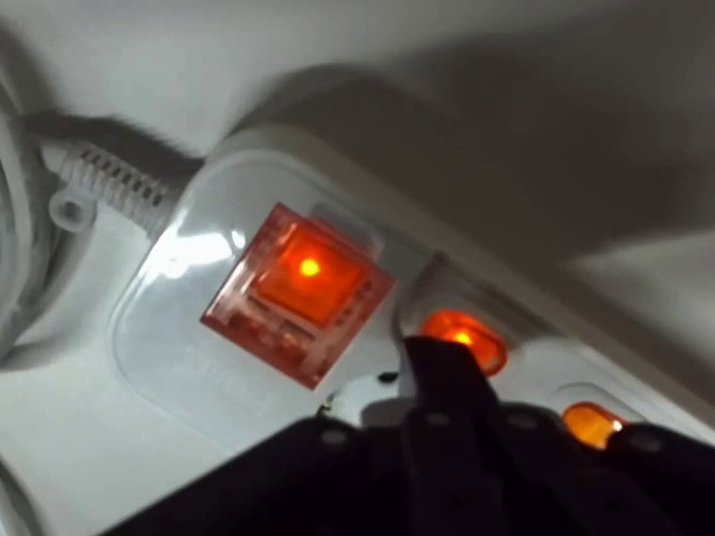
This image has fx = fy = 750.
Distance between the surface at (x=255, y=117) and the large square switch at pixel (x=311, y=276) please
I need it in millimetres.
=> Straight line: 53 millimetres.
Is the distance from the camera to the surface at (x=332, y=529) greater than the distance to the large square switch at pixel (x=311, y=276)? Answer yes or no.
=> no
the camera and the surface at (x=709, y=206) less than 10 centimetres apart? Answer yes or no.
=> no
